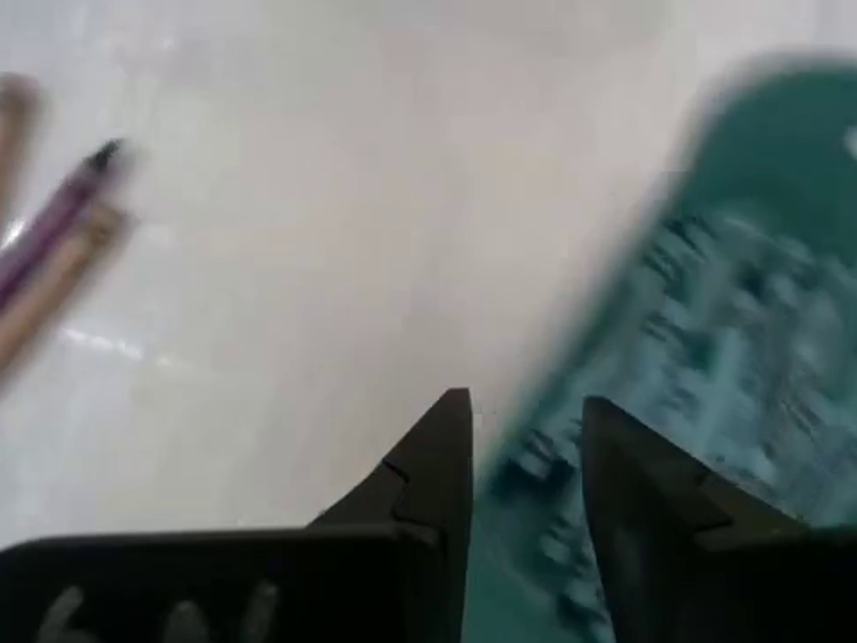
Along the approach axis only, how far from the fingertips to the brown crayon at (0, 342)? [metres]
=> 0.076 meters
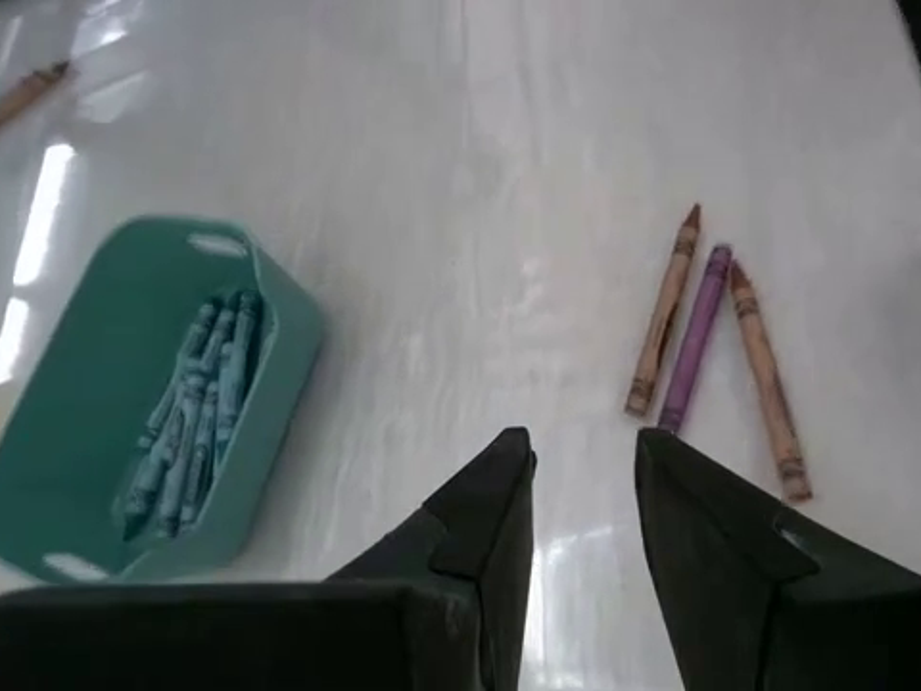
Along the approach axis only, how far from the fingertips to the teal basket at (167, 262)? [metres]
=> 0.202 meters
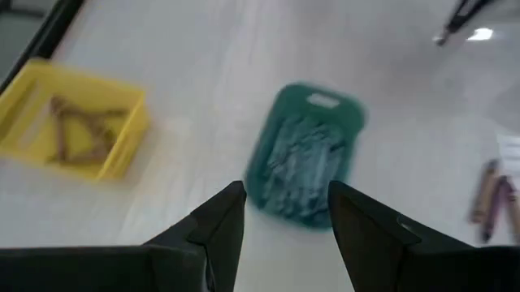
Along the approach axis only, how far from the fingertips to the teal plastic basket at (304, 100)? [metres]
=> 0.219 meters
